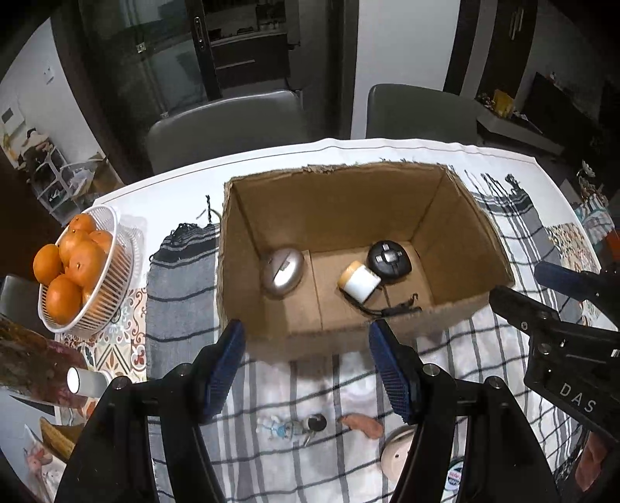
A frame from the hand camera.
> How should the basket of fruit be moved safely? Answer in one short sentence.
Keep it level and move it slowly so the piled fruit doesn't roll out.
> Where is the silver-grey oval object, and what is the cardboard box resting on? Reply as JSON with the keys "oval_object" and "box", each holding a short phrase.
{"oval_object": "in the cardboard box", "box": "on the striped cloth on the table"}
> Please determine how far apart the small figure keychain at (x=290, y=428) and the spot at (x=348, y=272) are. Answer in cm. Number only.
18.5
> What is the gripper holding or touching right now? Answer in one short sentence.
The gripper does not appear to be holding anything.
